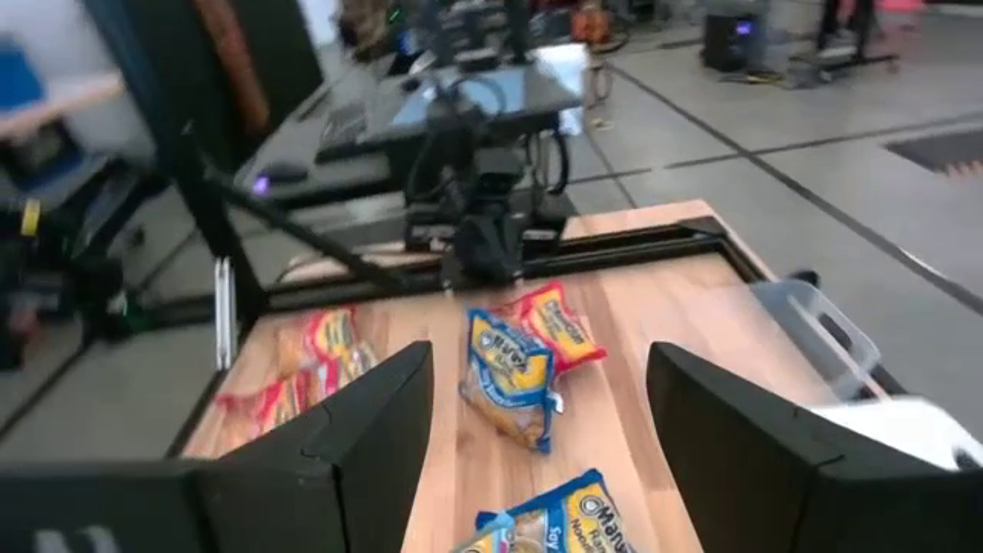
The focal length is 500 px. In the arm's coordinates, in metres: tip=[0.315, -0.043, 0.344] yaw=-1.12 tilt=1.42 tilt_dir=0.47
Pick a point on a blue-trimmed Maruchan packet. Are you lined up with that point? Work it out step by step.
Blue-trimmed Maruchan packet: at (507, 381)
Going straight down, the gripper lands: below the image
Offset right in the image ≈ -0.035 m
Offset up in the image ≈ 0.316 m
Image right, in the arm's axes = (cos(yaw), sin(yaw)) = (cos(-1.12), sin(-1.12)) = (0.436, -0.900)
Image up, in the arm's axes = (-sin(yaw), cos(yaw)) = (0.900, 0.436)
Move = offset right * image right + offset up * image up = -0.035 * (0.436, -0.900) + 0.316 * (0.900, 0.436) = (0.269, 0.169) m
New position = tip + move = (0.315, -0.043) + (0.269, 0.169) = (0.584, 0.126) m
Length of the move = sqrt(0.269^2 + 0.169^2) = 0.318 m
Lined up (within 0.02 m)? 0.318 >= 0.02, so no
